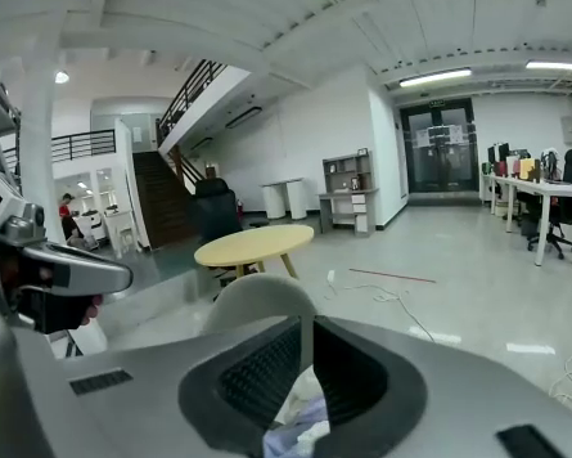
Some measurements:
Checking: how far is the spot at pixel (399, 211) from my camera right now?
~3.8 m.
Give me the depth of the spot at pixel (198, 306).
~1.7 m.
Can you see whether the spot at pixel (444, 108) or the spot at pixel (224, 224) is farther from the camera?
The spot at pixel (444, 108).
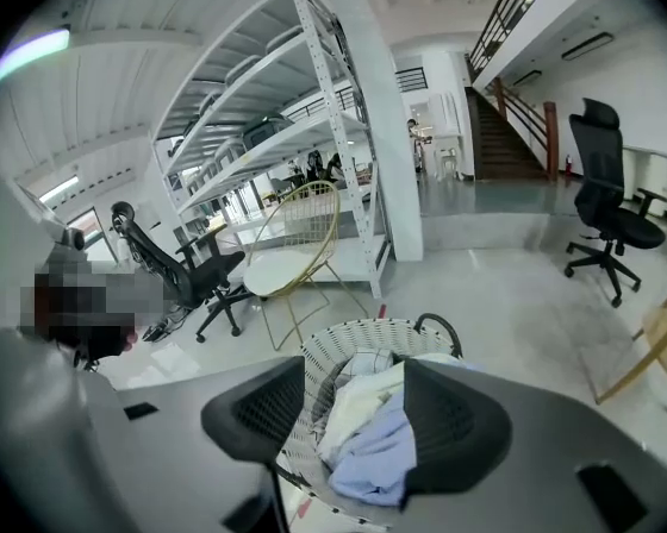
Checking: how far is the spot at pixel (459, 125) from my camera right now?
~2.0 m.
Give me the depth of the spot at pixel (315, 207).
~1.0 m.
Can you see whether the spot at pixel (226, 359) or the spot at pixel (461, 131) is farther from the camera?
The spot at pixel (461, 131).
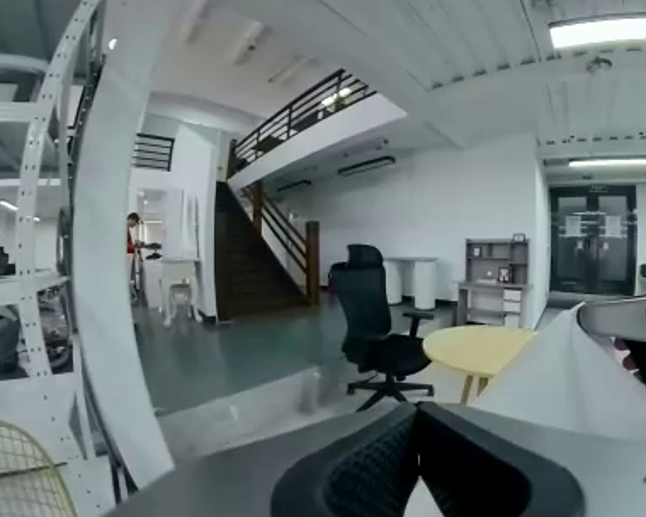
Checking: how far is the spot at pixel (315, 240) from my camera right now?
~4.0 m.
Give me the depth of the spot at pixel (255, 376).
~1.7 m.
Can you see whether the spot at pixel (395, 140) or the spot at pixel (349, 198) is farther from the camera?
The spot at pixel (349, 198).
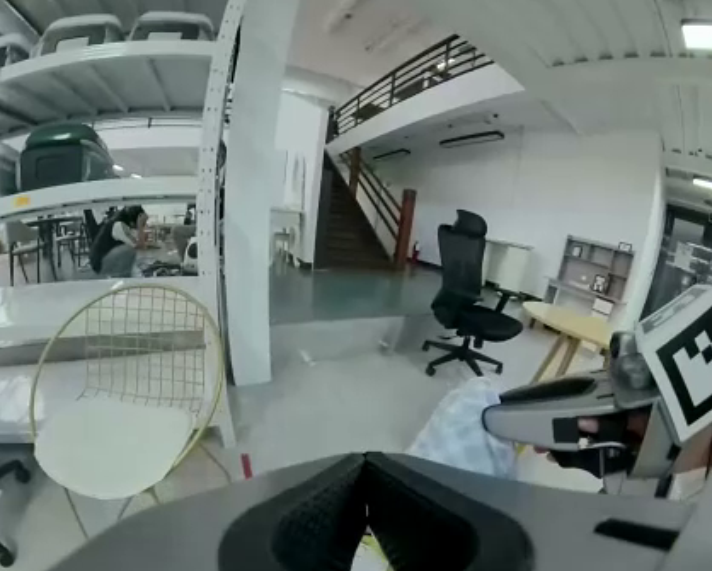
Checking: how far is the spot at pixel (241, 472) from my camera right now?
~0.8 m.
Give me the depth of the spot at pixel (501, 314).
~1.7 m.
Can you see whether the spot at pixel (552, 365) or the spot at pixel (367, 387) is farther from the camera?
The spot at pixel (552, 365).
